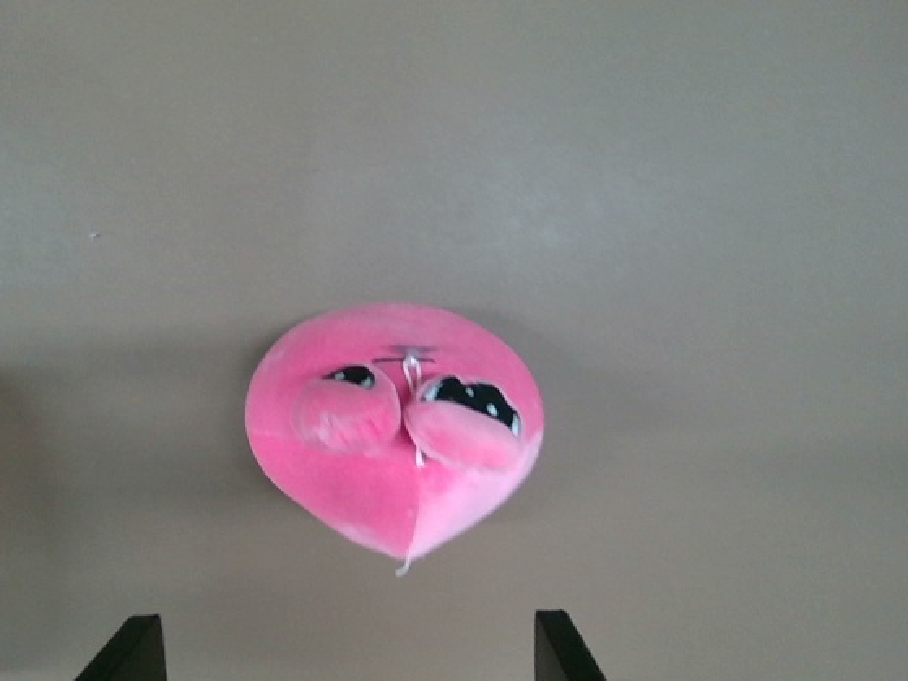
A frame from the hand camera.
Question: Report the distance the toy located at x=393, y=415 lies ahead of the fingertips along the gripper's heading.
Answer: 0.128 m

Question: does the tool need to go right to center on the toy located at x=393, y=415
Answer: Yes

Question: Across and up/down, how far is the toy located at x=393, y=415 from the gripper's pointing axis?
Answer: 0.013 m right; 0.035 m up

